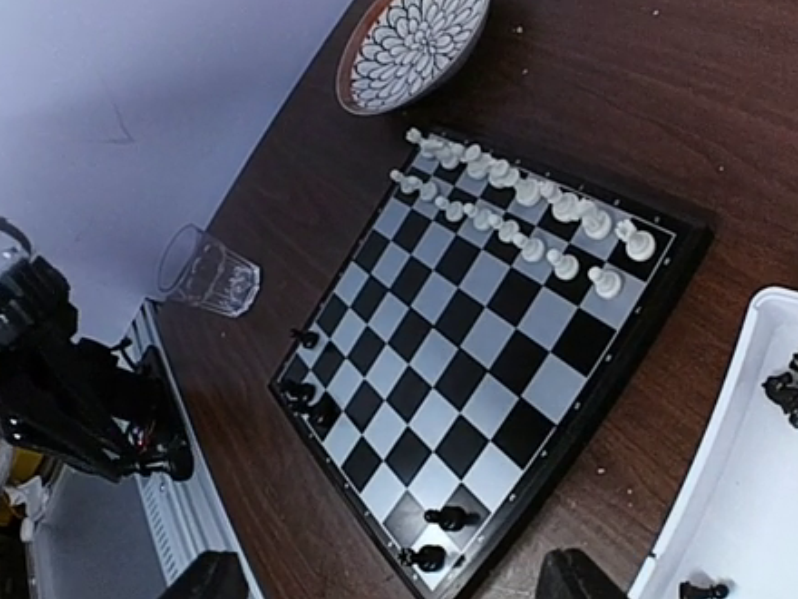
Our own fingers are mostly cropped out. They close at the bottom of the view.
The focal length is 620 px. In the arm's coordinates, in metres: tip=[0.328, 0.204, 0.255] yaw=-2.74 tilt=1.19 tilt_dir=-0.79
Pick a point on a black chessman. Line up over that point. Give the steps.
Black chessman: at (691, 596)
Spot straight below the gripper: (729, 582)
Error right in the picture: about -0.020 m
Error up in the picture: about -0.003 m
Picture right, in the arm's axes = (cos(yaw), sin(yaw)) = (cos(-2.74), sin(-2.74)) = (-0.920, -0.391)
Picture up, in the arm's axes = (-sin(yaw), cos(yaw)) = (0.391, -0.920)
Move = error right * picture right + error up * picture up = -0.020 * (-0.920, -0.391) + (-0.003) * (0.391, -0.920) = (0.017, 0.011) m
Goal = tip + move = (0.328, 0.204) + (0.017, 0.011) = (0.345, 0.215) m
Length of the move = sqrt(0.017^2 + 0.011^2) = 0.02025 m
Lined up before the move (within 0.02 m)? 0.02025 >= 0.02, so no
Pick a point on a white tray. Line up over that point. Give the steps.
White tray: at (784, 514)
Spot straight below the gripper: (729, 582)
Error right in the picture: about 0.032 m
Error up in the picture: about 0.025 m
Picture right, in the arm's axes = (cos(yaw), sin(yaw)) = (cos(-2.74), sin(-2.74)) = (-0.920, -0.391)
Picture up, in the arm's axes = (-sin(yaw), cos(yaw)) = (0.391, -0.920)
Move = error right * picture right + error up * picture up = 0.032 * (-0.920, -0.391) + 0.025 * (0.391, -0.920) = (-0.020, -0.036) m
Goal = tip + move = (0.328, 0.204) + (-0.020, -0.036) = (0.308, 0.168) m
Length of the move = sqrt((-0.020)^2 + (-0.036)^2) = 0.041 m
Lined up before the move (within 0.02 m)? 0.041 >= 0.02, so no
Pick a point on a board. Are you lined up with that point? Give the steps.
Board: at (467, 369)
Spot straight below the gripper: (729, 582)
Error right in the picture: about -0.135 m
Error up in the picture: about 0.161 m
Picture right, in the arm's axes = (cos(yaw), sin(yaw)) = (cos(-2.74), sin(-2.74)) = (-0.920, -0.391)
Picture up, in the arm's axes = (-sin(yaw), cos(yaw)) = (0.391, -0.920)
Move = error right * picture right + error up * picture up = -0.135 * (-0.920, -0.391) + 0.161 * (0.391, -0.920) = (0.187, -0.095) m
Goal = tip + move = (0.328, 0.204) + (0.187, -0.095) = (0.515, 0.109) m
Length of the move = sqrt(0.187^2 + (-0.095)^2) = 0.210 m
Lined up (within 0.02 m)? 0.210 >= 0.02, so no
